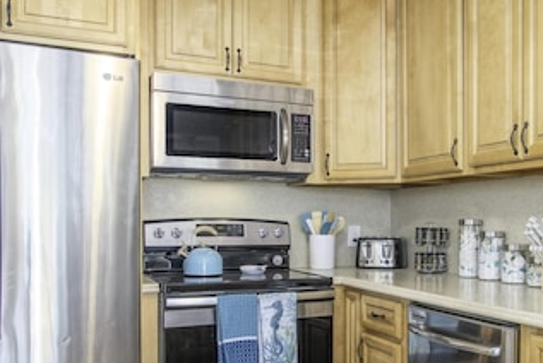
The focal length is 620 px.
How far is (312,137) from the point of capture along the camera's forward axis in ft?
10.3

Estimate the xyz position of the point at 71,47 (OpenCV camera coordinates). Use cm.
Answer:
(-74, -50, 256)

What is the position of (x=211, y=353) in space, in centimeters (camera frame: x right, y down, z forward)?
(-24, 72, 259)

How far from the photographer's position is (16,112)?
2.32 meters

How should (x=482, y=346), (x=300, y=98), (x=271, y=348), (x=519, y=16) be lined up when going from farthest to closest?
(x=300, y=98) → (x=271, y=348) → (x=519, y=16) → (x=482, y=346)

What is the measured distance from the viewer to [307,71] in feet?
10.5

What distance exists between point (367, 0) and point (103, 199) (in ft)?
5.43

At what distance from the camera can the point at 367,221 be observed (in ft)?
11.7

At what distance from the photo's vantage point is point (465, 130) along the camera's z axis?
2.54 meters

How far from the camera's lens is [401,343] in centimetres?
236

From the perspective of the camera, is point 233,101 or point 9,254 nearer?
point 9,254

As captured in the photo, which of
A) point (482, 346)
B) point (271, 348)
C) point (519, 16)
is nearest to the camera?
point (482, 346)

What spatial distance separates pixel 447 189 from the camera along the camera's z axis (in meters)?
3.12

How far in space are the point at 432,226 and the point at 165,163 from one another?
1386 mm

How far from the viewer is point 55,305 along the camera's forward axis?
90.5 inches

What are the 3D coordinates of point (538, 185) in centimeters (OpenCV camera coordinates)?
(113, 1, 249)

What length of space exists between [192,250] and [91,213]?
802 mm

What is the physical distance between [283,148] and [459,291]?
4.02 ft

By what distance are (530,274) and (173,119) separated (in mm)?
1709

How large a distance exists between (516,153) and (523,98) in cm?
20

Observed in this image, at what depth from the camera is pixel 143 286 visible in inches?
103

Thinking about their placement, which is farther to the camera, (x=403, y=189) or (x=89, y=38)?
(x=403, y=189)
